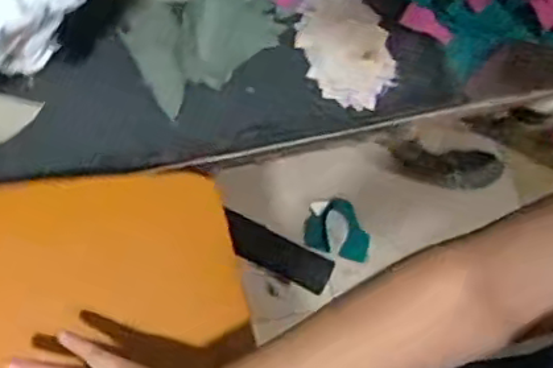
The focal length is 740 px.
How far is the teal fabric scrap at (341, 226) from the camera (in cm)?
136.8
